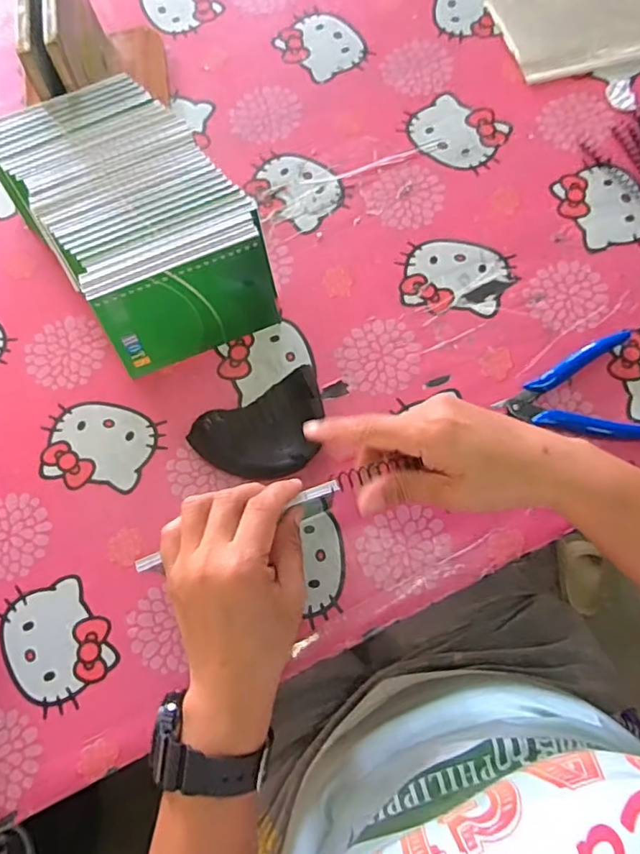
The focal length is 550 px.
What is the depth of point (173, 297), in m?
0.418
